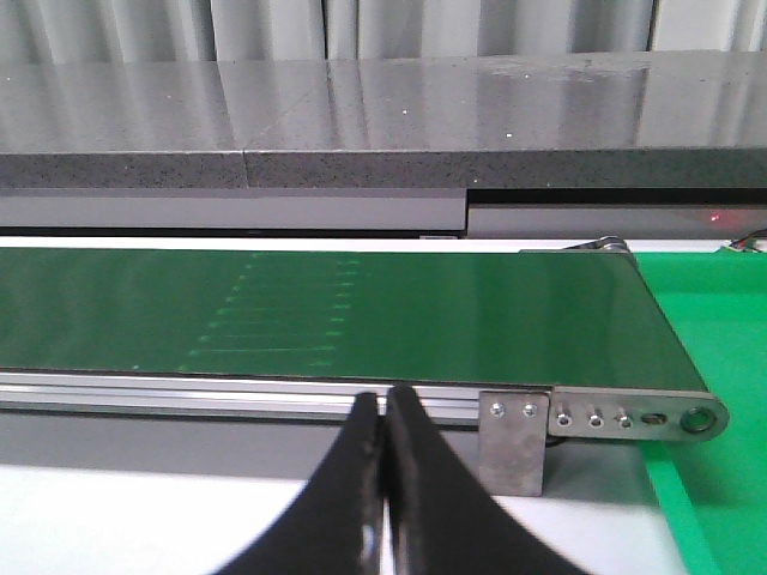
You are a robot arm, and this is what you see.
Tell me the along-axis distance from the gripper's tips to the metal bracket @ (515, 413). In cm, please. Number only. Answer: 15.3
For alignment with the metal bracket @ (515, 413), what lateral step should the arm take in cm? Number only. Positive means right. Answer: +6.3
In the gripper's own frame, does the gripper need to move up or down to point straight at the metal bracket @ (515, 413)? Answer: down
